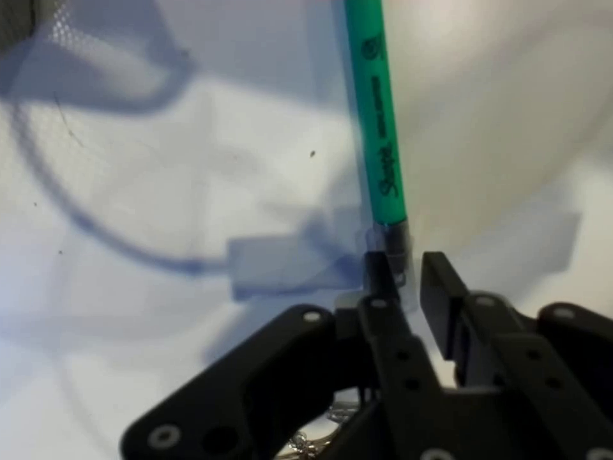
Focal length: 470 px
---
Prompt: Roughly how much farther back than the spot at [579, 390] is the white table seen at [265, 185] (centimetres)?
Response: Roughly 7.1 cm

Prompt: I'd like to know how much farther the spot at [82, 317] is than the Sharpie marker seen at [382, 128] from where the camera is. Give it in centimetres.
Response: Roughly 2.3 cm

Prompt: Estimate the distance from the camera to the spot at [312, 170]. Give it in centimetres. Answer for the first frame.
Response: Roughly 15.6 cm

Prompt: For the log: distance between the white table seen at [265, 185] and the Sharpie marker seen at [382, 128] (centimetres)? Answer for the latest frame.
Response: Roughly 4.2 cm

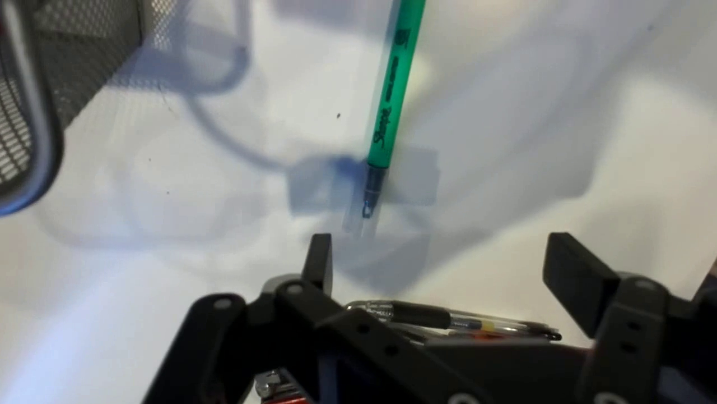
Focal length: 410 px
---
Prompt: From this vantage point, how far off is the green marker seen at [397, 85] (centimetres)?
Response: Roughly 17.6 cm

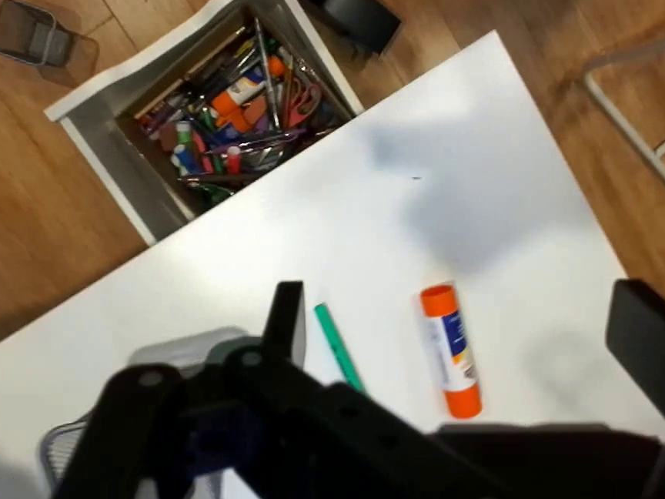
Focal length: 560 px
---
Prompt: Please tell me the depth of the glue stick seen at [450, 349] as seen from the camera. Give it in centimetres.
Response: Roughly 42.9 cm

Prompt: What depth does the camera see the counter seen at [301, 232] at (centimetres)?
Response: Roughly 44.6 cm

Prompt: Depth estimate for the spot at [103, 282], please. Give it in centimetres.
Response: Roughly 45.6 cm

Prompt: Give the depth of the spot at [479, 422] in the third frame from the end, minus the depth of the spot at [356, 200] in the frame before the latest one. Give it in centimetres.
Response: -12.5 cm

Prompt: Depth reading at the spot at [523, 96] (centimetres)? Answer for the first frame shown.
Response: Roughly 15.7 cm

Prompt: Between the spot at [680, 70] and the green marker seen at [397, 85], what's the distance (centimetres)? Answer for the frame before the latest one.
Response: Roughly 14.3 cm

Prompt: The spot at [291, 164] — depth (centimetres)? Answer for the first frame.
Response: Roughly 15.4 cm

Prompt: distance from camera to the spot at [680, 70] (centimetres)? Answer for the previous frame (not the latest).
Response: Roughly 20.1 cm

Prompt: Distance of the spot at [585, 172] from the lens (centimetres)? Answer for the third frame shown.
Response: Roughly 118.5 cm

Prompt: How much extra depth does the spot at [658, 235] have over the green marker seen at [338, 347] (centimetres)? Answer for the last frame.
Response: Roughly 75.7 cm

